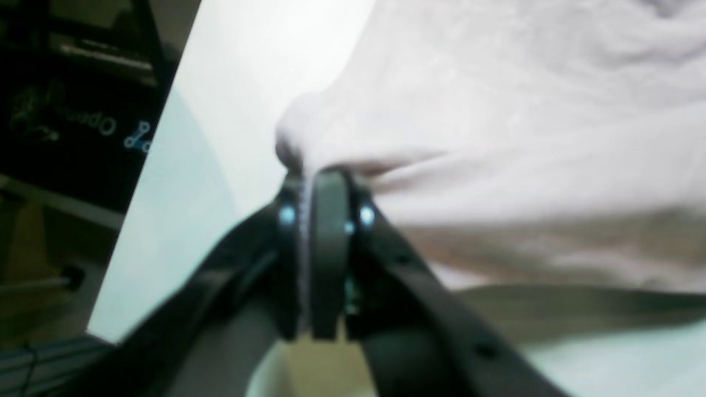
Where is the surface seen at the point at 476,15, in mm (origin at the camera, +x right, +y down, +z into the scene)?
(74, -112, 261)

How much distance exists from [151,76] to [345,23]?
680 millimetres

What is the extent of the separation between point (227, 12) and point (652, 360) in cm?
37.6

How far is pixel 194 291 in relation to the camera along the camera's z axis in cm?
7.2

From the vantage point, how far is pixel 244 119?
302 mm

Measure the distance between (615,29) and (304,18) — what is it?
0.200 m

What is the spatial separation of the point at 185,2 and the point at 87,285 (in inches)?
32.38

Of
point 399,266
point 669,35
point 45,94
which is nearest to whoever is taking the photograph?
point 399,266

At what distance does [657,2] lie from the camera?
0.813ft

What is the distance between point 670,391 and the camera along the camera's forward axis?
0.784ft

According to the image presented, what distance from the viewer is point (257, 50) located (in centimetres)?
31.3

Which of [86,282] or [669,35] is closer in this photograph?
[669,35]

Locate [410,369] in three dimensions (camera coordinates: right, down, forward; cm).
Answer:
(1.1, 3.2, 7.5)

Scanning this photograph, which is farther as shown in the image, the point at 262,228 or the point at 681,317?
the point at 681,317

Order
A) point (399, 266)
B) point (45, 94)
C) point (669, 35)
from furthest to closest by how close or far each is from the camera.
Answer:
point (45, 94) > point (669, 35) > point (399, 266)

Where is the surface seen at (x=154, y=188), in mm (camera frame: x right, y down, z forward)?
(-155, -8, 301)

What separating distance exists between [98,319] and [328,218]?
10.90 inches

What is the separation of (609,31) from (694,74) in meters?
0.049

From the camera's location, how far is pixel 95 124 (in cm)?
82.1

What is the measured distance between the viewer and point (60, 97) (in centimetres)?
84.6

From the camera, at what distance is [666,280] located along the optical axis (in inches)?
8.47

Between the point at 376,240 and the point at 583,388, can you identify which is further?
the point at 583,388

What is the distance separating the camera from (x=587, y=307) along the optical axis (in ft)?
0.830
